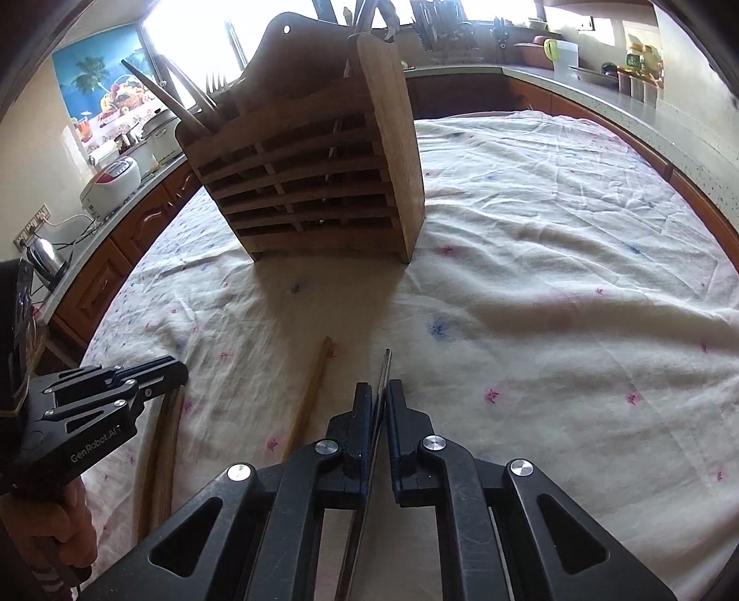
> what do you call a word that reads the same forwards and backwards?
it's called a palindrome.
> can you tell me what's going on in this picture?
a black gripper is at a metal chopstick on a table covered with a speckled white cloth, with a wooden utensil holder, more sticks, a second gripper held by a hand and a kitchen counter in view.
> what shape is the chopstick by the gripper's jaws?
long, thin and straight
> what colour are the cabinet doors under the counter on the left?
reddish brown
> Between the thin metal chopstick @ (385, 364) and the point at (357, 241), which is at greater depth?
The point at (357, 241)
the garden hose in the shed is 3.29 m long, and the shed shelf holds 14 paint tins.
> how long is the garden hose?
3.29 m
